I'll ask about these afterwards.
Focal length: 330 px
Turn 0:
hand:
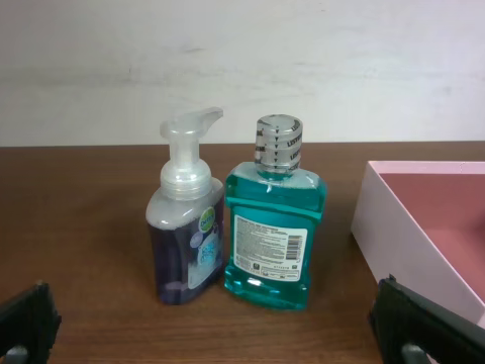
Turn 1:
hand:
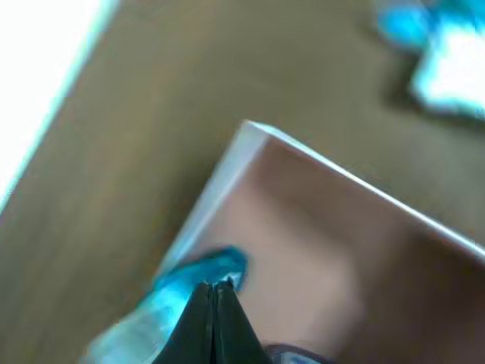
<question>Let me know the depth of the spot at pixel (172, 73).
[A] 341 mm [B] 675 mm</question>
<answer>[A]</answer>
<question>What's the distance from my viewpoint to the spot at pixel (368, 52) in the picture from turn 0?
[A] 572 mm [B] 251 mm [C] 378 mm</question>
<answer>[A]</answer>
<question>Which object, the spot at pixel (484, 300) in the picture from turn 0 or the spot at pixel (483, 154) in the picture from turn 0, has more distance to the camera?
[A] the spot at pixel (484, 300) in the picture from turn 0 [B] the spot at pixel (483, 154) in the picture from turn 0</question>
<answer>[B]</answer>
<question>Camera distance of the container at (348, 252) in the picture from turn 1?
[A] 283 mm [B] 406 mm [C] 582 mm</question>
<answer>[A]</answer>
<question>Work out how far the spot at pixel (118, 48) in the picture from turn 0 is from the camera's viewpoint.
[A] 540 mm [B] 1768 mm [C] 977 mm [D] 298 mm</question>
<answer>[A]</answer>
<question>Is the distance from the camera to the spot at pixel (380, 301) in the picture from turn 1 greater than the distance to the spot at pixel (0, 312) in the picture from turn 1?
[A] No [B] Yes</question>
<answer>[A]</answer>
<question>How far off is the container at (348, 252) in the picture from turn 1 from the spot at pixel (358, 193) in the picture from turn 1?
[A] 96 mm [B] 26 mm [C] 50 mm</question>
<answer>[C]</answer>
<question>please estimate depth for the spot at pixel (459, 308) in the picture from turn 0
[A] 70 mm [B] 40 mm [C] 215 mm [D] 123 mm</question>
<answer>[C]</answer>
